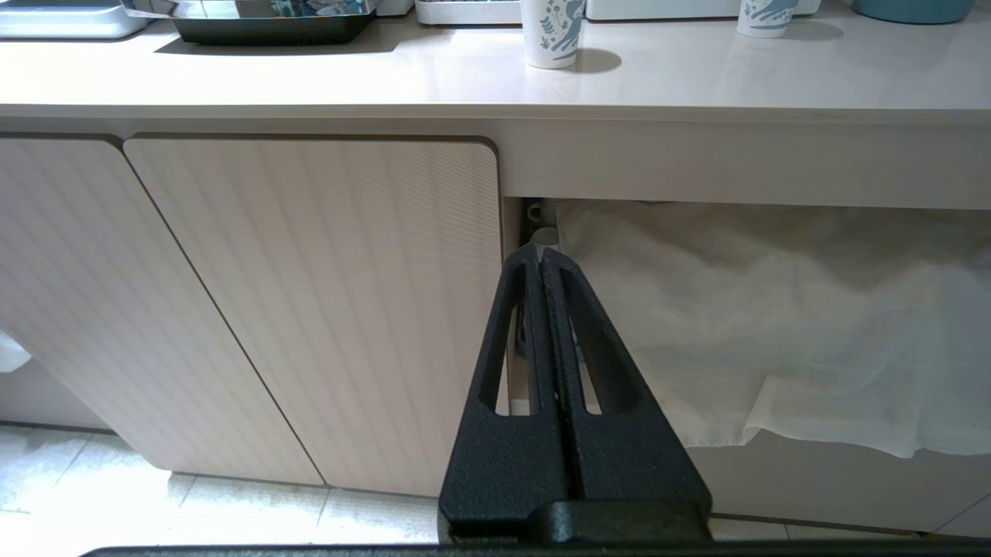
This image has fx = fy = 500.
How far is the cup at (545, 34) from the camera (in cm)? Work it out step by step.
Physical size ≈ 5.6 cm
Edge pixels: (523, 34), (579, 34)
Size in the image = 579 - 523 = 56 px
Distance = focal length × physical size / size in the image = 500 × 5.6 / 56 = 50.0 cm
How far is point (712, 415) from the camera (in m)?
0.78
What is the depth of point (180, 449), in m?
1.05
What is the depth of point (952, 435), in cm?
74.0
